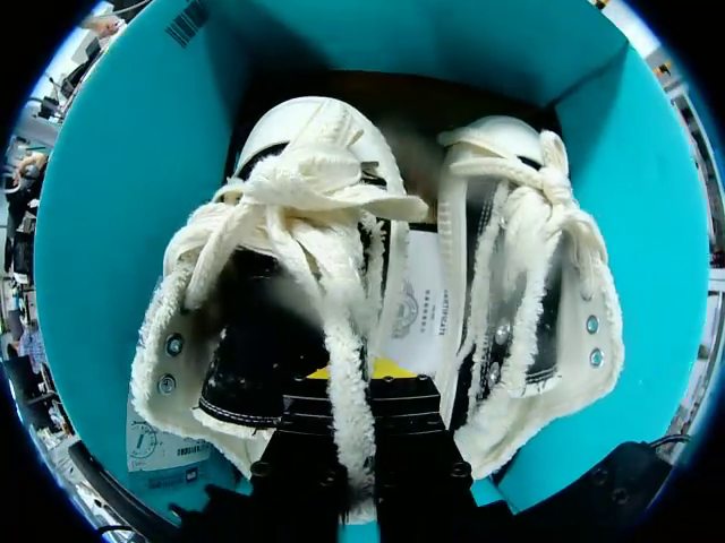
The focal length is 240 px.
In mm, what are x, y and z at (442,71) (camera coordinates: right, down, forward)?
(66, -164, 141)

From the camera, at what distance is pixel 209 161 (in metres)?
0.111

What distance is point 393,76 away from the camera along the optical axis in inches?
6.16

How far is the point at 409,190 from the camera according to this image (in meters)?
0.164

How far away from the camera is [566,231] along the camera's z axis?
0.078m

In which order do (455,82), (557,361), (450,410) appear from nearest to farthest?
(557,361)
(450,410)
(455,82)

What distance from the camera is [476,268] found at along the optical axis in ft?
0.365

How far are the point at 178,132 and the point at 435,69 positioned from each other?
191 millimetres

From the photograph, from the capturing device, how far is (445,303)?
0.165m

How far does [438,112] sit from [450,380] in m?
0.200

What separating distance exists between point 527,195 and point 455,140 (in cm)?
6.2

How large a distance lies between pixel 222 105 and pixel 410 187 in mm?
144

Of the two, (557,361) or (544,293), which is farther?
(557,361)

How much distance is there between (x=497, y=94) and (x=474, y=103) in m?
0.031

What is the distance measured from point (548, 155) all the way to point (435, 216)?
9.3cm

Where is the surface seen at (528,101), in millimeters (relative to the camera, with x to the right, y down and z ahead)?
(157, -158, 143)

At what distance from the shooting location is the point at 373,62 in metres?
0.142

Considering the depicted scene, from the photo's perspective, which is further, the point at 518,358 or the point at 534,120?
the point at 534,120

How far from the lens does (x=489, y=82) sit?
0.138 m

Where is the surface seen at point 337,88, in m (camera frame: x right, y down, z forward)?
(-0.022, -0.151, 0.160)

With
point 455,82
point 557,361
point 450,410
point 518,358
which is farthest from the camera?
point 455,82

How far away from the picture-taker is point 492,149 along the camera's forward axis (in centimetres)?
10.3

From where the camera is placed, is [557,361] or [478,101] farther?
[478,101]
